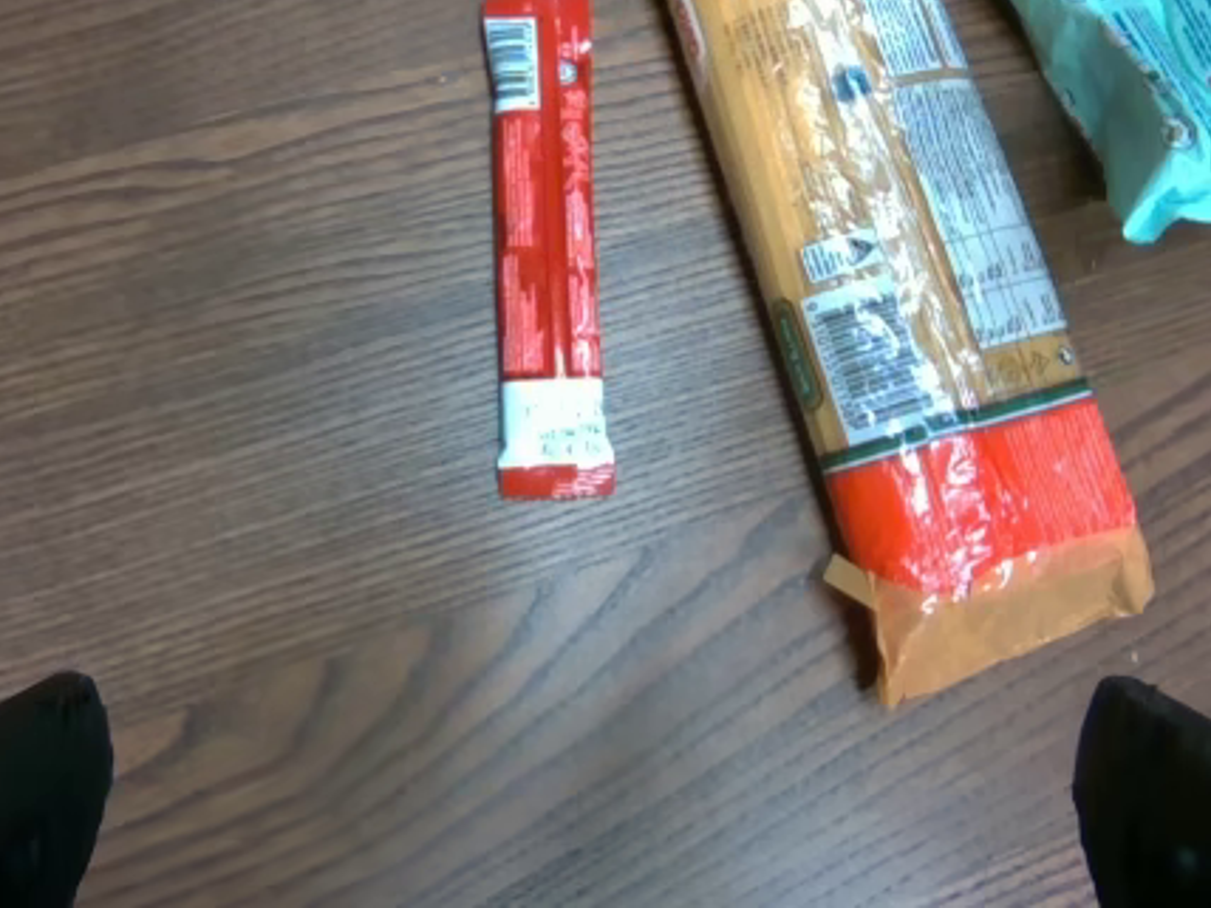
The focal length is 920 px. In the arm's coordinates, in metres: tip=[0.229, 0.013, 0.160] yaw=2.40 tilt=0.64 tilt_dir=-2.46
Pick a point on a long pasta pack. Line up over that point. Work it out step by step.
Long pasta pack: at (932, 366)
Where the gripper would land: (509, 622)
Error right in the picture ≈ 0.114 m
Error up in the picture ≈ 0.072 m
Picture right, in the arm's axes = (cos(yaw), sin(yaw)) = (cos(2.40), sin(2.40)) = (-0.737, 0.675)
Picture up, in the arm's axes = (-sin(yaw), cos(yaw)) = (-0.675, -0.737)
Move = error right · picture right + error up · picture up = 0.114 · (-0.737, 0.675) + 0.072 · (-0.675, -0.737) = (-0.133, 0.024) m
New position = tip + move = (0.229, 0.013) + (-0.133, 0.024) = (0.096, 0.037) m
Distance to move = √((-0.133)² + 0.024²) = 0.135 m
Lined up before moving (within 0.02 m)? 0.135 ≥ 0.02, so no
